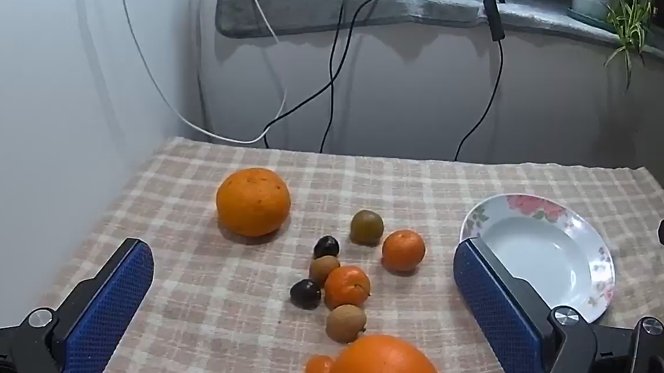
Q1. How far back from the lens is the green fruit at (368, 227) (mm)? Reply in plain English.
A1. Estimated at 331 millimeters.

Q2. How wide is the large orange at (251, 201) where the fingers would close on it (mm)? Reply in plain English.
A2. 71 millimeters or so.

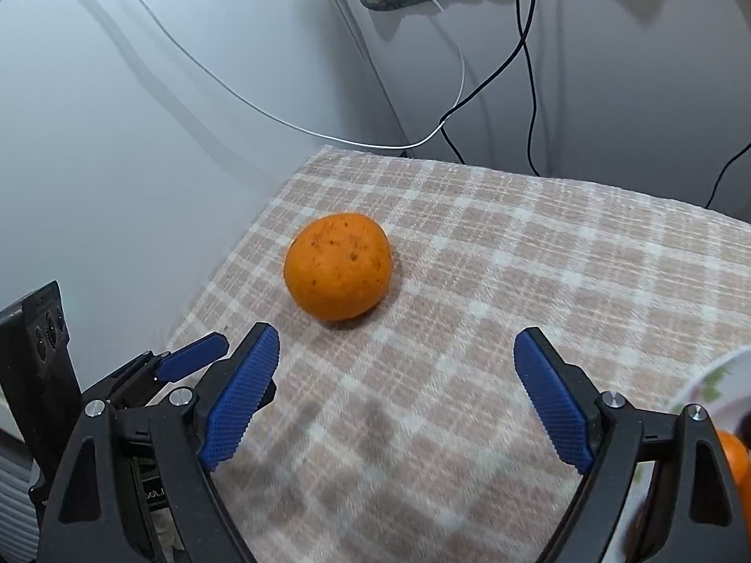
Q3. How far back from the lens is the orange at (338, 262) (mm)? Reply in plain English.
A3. Estimated at 193 millimeters.

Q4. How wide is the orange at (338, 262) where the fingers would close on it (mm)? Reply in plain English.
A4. 70 millimeters or so.

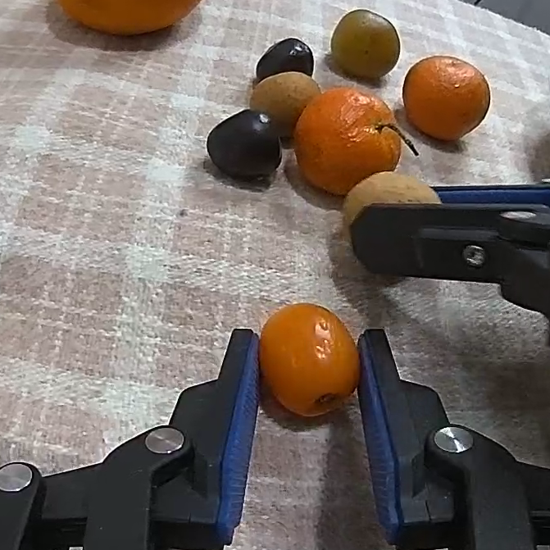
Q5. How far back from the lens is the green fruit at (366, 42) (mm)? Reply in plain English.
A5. Estimated at 217 millimeters.

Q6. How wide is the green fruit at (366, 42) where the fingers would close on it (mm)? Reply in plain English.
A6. 32 millimeters or so.

